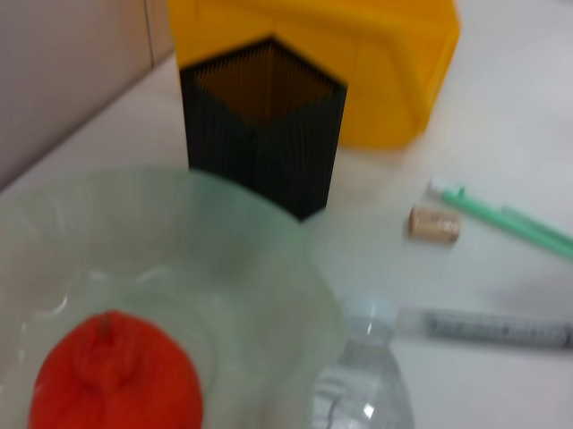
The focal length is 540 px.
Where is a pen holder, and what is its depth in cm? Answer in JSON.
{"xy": [264, 125], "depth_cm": 29.0}
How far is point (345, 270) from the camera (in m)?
0.36
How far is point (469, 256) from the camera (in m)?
0.38
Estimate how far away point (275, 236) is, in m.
0.32
